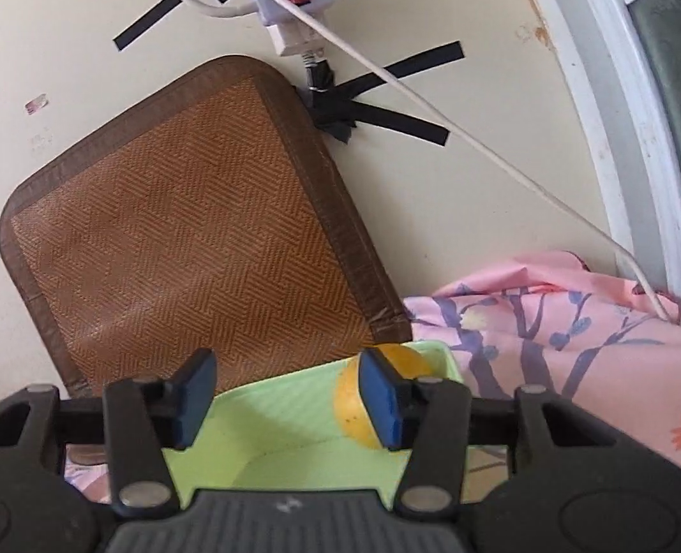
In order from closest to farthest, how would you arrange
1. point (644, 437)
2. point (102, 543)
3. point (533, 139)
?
point (102, 543) → point (644, 437) → point (533, 139)

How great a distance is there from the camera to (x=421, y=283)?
1.543ft

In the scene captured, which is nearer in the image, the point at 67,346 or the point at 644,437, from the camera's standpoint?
the point at 644,437

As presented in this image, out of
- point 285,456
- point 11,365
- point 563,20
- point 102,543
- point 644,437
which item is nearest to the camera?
point 102,543

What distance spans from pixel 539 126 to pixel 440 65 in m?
0.121

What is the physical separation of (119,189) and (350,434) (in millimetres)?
340

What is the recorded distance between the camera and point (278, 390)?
328 mm

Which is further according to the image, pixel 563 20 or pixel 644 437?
pixel 563 20

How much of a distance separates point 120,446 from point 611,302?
392 millimetres

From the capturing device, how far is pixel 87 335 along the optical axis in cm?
47.2

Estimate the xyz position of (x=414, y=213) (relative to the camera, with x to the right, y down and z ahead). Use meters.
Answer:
(0.073, -0.061, 0.462)

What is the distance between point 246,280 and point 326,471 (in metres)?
0.219

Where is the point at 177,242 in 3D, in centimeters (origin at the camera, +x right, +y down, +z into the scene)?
(-16.1, -3.3, 45.1)

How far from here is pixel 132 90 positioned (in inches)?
17.40

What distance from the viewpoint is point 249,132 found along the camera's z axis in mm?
429

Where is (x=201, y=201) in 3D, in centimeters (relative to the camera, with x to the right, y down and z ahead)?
(-13.3, -7.2, 44.2)

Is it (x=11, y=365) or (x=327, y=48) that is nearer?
(x=327, y=48)

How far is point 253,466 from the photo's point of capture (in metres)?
0.311

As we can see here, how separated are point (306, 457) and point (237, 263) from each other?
208mm

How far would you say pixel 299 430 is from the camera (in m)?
0.324

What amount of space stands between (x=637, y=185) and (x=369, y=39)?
12.01 inches

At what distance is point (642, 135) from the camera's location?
34.9cm

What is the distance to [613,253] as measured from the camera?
461 millimetres
